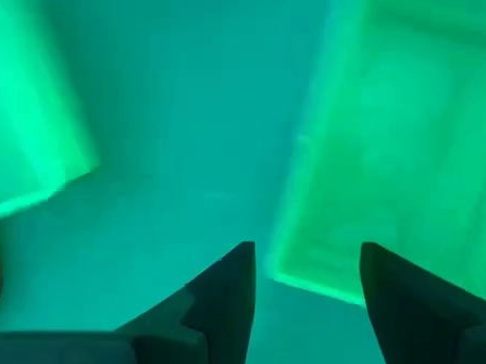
<question>In which direction and by how much should the end effector translate sideways to align with the green basket at 463,88?</question>
<answer>0.095 meters right.</answer>
<question>By how much should the gripper move forward to bring its tips level with the green basket at 463,88?</question>
<answer>0.111 meters.</answer>
